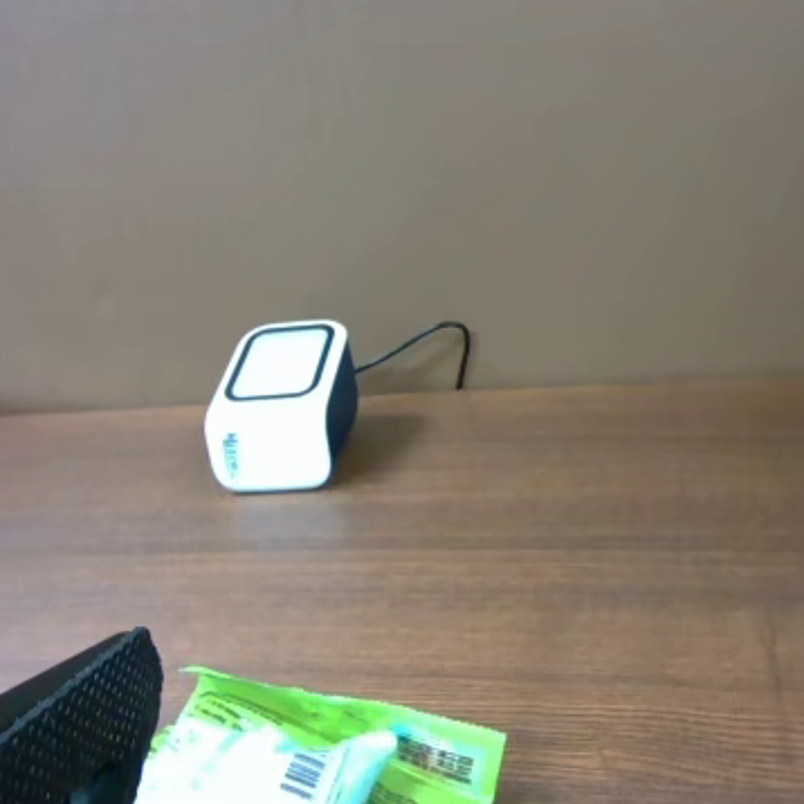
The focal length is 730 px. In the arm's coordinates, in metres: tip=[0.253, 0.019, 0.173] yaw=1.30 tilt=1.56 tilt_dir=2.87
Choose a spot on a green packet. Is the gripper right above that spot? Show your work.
Green packet: at (443, 753)
Spot straight below the gripper: below the image
Error right in the image ≈ -0.042 m
Error up in the image ≈ 0.117 m
Image right, in the arm's axes = (cos(yaw), sin(yaw)) = (cos(1.30), sin(1.30)) = (0.267, 0.964)
Image up, in the arm's axes = (-sin(yaw), cos(yaw)) = (-0.964, 0.267)
Move = error right × image right + error up × image up = -0.042 × (0.267, 0.964) + 0.117 × (-0.964, 0.267) = (-0.124, -0.009) m
New position = tip + move = (0.253, 0.019) + (-0.124, -0.009) = (0.129, 0.010) m
Length of the move = √((-0.124)² + (-0.009)²) = 0.124 m
Lined up (within 0.02 m)? 0.124 ≥ 0.02, so no
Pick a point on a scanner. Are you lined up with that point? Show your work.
Scanner: at (281, 405)
Spot straight below the gripper: below the image
Error right in the image ≈ -0.172 m
Error up in the image ≈ 0.379 m
Image right, in the arm's axes = (cos(yaw), sin(yaw)) = (cos(1.30), sin(1.30)) = (0.267, 0.964)
Image up, in the arm's axes = (-sin(yaw), cos(yaw)) = (-0.964, 0.267)
Move = error right × image right + error up × image up = -0.172 × (0.267, 0.964) + 0.379 × (-0.964, 0.267) = (-0.411, -0.065) m
New position = tip + move = (0.253, 0.019) + (-0.411, -0.065) = (-0.158, -0.046) m
Length of the move = √((-0.411)² + (-0.065)²) = 0.416 m
Lined up (within 0.02 m)? 0.416 ≥ 0.02, so no
